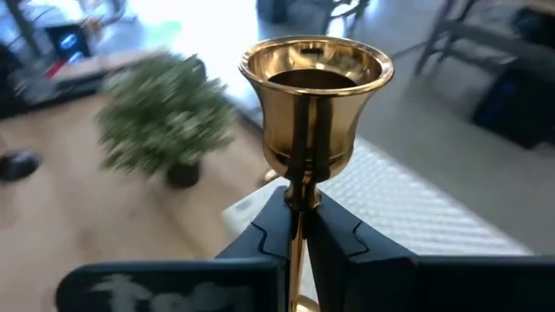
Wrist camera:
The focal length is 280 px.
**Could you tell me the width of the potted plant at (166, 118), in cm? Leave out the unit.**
15.2

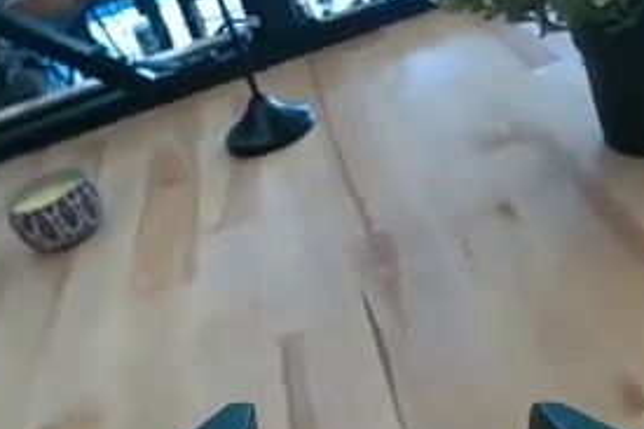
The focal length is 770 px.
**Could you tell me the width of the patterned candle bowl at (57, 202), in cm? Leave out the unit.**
5.8

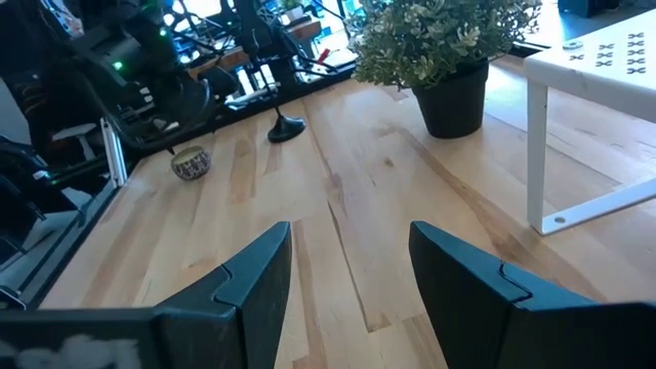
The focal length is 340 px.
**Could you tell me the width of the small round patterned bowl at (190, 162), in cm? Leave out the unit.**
5.9

